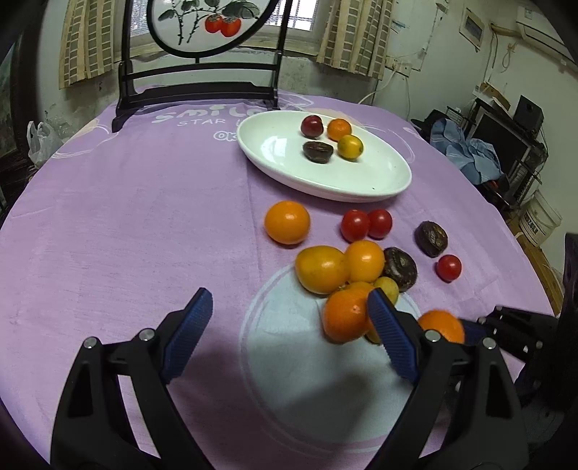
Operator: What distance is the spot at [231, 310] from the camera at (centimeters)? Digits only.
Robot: 15
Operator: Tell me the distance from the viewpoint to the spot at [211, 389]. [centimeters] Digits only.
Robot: 10
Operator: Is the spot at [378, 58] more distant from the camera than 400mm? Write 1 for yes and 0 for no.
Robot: 1
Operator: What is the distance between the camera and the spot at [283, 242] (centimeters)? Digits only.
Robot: 18
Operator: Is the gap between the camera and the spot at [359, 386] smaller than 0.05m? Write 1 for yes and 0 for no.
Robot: 0
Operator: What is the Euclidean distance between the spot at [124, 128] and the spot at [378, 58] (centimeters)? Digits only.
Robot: 102
